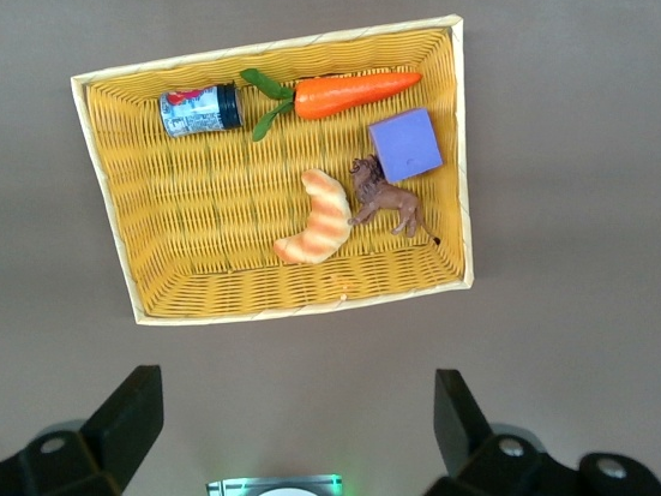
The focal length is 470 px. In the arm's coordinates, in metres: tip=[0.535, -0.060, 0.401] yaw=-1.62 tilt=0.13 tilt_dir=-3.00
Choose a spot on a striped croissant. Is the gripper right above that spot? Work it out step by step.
Striped croissant: pixel (326, 231)
Where the gripper would land: (312, 182)
Offset right in the image ≈ 0.015 m
Offset up in the image ≈ -0.053 m
Image right, in the arm's axes = (cos(yaw), sin(yaw)) = (cos(-1.62), sin(-1.62)) = (-0.049, -0.999)
Image up, in the arm's axes = (-sin(yaw), cos(yaw)) = (0.999, -0.049)
Move = offset right × image right + offset up × image up = 0.015 × (-0.049, -0.999) + (-0.053) × (0.999, -0.049) = (-0.054, -0.012) m
Target = tip + move = (0.535, -0.060) + (-0.054, -0.012) = (0.481, -0.072) m
Length of the move = √((-0.054)² + (-0.012)²) = 0.055 m
Lined up (within 0.02 m)? 0.055 ≥ 0.02, so no
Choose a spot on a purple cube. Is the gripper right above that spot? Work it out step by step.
Purple cube: pixel (404, 136)
Where the gripper would land: (312, 182)
Offset right in the image ≈ 0.096 m
Offset up in the image ≈ 0.054 m
Image right, in the arm's axes = (cos(yaw), sin(yaw)) = (cos(-1.62), sin(-1.62)) = (-0.049, -0.999)
Image up, in the arm's axes = (-sin(yaw), cos(yaw)) = (0.999, -0.049)
Move = offset right × image right + offset up × image up = 0.096 × (-0.049, -0.999) + 0.054 × (0.999, -0.049) = (0.049, -0.099) m
Target = tip + move = (0.535, -0.060) + (0.049, -0.099) = (0.584, -0.159) m
Length of the move = √(0.049² + (-0.099)²) = 0.110 m
Lined up (within 0.02 m)? 0.110 ≥ 0.02, so no
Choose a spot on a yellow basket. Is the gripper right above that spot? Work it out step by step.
Yellow basket: pixel (202, 204)
Where the gripper would land: (312, 182)
Offset right in the image ≈ -0.132 m
Offset up in the image ≈ -0.029 m
Image right, in the arm's axes = (cos(yaw), sin(yaw)) = (cos(-1.62), sin(-1.62)) = (-0.049, -0.999)
Image up, in the arm's axes = (-sin(yaw), cos(yaw)) = (0.999, -0.049)
Move = offset right × image right + offset up × image up = -0.132 × (-0.049, -0.999) + (-0.029) × (0.999, -0.049) = (-0.023, 0.133) m
Target = tip + move = (0.535, -0.060) + (-0.023, 0.133) = (0.512, 0.073) m
Length of the move = √((-0.023)² + 0.133²) = 0.135 m
Lined up (within 0.02 m)? 0.135 ≥ 0.02, so no
